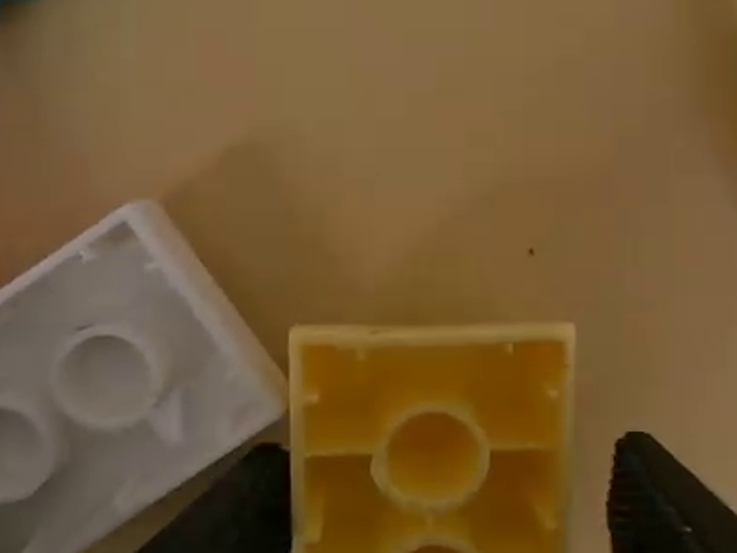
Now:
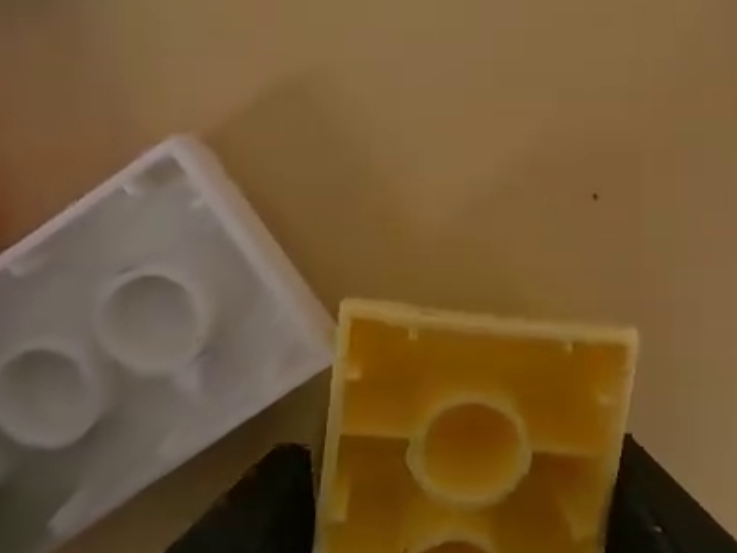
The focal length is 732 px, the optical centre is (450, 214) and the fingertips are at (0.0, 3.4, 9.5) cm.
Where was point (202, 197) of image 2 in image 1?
[155, 260]
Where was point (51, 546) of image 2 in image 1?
out of view
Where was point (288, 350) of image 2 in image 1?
[240, 404]
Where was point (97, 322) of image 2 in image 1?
[53, 380]
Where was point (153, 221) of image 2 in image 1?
[108, 283]
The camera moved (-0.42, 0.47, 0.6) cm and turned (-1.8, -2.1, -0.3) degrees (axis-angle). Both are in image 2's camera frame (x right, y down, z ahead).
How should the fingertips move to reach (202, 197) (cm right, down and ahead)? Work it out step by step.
Same point in image 1: (155, 260)
Lens distortion: small
With the camera's turn undone = (155, 260) rotated by (1.8, 2.1, 0.3) degrees = (186, 235)
Parallax in y = 235 - 197 = 38 px
Pixels from centre = 235 - 214 = 21 px
Depth = (focal length * move down - pixels from centre * move ahead) / parallax = (732 * 0.47 - 21 * 0.6) / 38 = (344.04 - 12.6) / 38 = 331.44 / 38 = 8.7 cm
Right of the camera = (x - centre x) * depth / focal length = (202 - 450) * 8.7 / 732 = -2.9 cm
Down from the camera = (y - centre y) * depth / focal length = (197 - 214) * 8.7 / 732 = -0.2 cm
Offset = (right, down, depth) - fingertips = (-2.9, -0.2, 8.7) - (0.0, 3.4, 9.5) = (-2.9, -3.6, -0.8) cm
Is that point where the fingertips would close? no
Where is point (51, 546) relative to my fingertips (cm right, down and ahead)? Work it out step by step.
Same point in image 1: out of view, so can't triangulate
Estimated depth ~ 8.8 cm
Right of the camera = (x - centre x) * depth / focal length = (51 - 450) * 8.8 / 732 = -4.8 cm
Down from the camera = (y - centre y) * depth / focal length = (546 - 214) * 8.8 / 732 = 4.0 cm
Offset = (right, down, depth) - fingertips = (-4.8, 4.0, 8.8) - (0.0, 3.4, 9.5) = (-4.8, 0.6, -0.7) cm
Is that point where the fingertips would close? maybe
